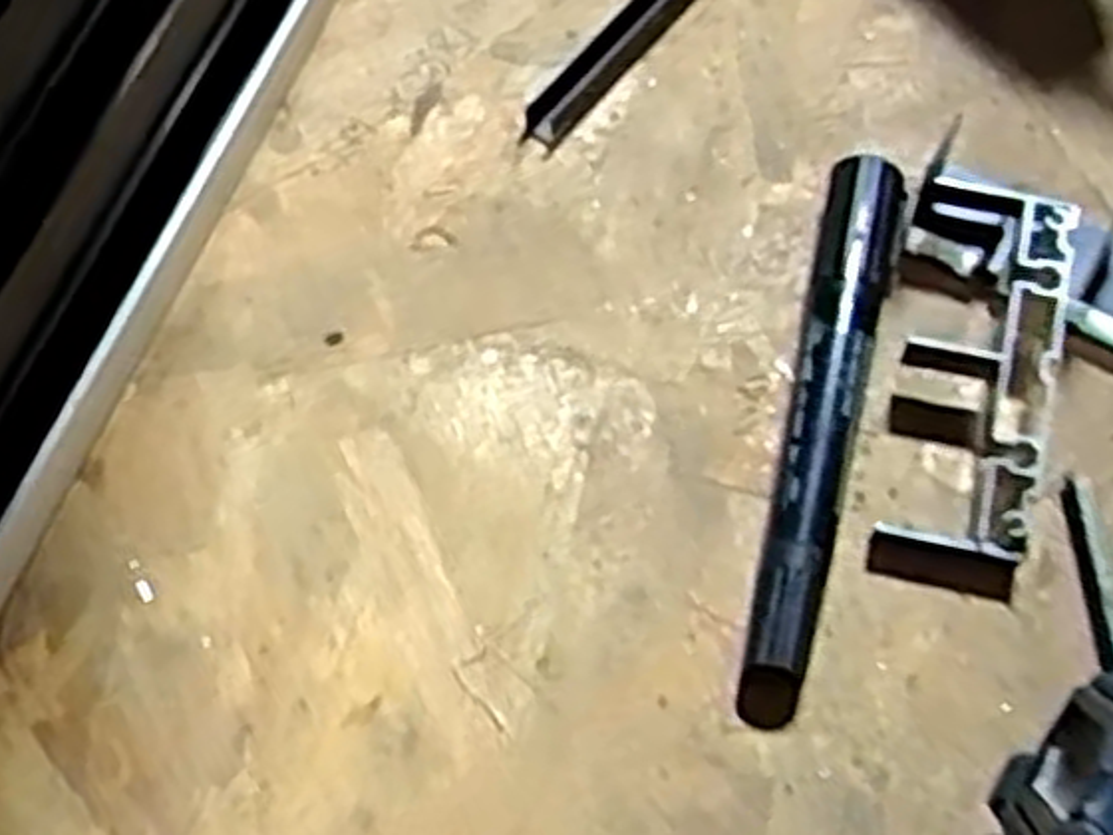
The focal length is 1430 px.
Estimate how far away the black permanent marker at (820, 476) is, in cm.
34.3
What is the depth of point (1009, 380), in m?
0.332
